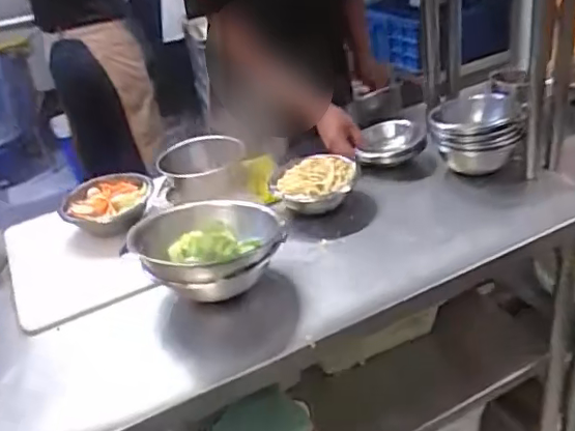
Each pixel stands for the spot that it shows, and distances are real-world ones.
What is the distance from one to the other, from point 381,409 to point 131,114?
151.1cm

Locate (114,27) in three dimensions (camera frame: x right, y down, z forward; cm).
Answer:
(-60.8, -66.3, 210.7)

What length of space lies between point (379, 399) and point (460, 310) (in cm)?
41.4

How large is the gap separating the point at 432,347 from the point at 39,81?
87.86 inches

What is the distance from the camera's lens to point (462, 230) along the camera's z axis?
100.6cm

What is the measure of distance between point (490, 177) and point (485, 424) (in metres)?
0.626

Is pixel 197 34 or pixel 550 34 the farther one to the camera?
pixel 197 34

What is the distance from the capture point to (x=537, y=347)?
3.767 feet

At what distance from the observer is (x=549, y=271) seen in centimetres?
118.5

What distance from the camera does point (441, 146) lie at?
3.536 feet

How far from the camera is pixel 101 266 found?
1.065 metres

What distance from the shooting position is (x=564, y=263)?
1150 mm

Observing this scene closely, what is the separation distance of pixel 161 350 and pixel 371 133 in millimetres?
625

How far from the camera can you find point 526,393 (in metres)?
1.274

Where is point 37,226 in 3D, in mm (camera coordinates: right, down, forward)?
(-449, 20, 1086)

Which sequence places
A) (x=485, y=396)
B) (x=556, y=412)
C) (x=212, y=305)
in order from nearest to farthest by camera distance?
1. (x=212, y=305)
2. (x=485, y=396)
3. (x=556, y=412)

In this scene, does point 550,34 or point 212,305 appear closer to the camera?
point 212,305

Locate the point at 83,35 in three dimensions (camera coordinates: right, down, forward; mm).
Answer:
(-722, -638, 2129)

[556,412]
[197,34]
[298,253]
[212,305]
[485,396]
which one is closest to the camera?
[212,305]

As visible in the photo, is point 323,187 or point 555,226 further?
point 323,187

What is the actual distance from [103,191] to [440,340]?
755 mm

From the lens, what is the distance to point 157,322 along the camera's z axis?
890 millimetres

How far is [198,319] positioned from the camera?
2.882 ft
